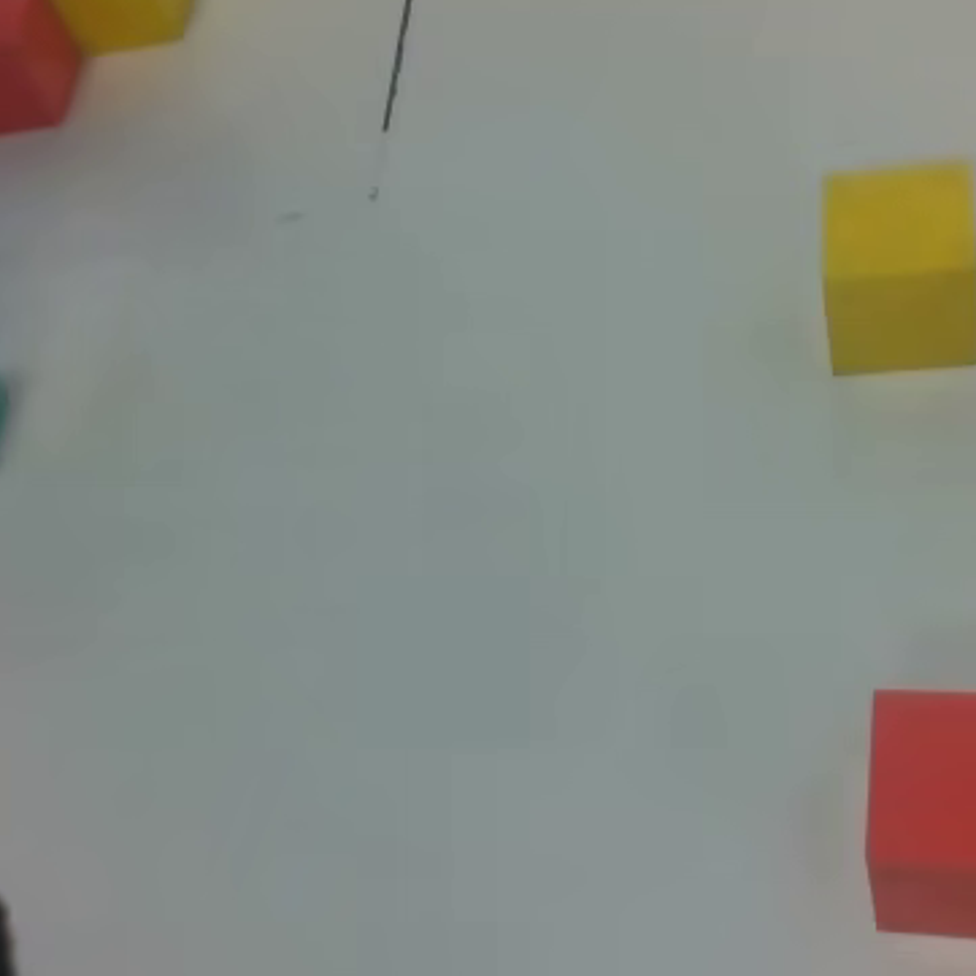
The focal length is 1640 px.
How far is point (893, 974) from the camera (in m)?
0.33
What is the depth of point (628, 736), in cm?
37.6
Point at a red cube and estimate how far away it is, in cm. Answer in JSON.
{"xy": [969, 809], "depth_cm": 31.2}
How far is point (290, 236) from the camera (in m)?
0.50
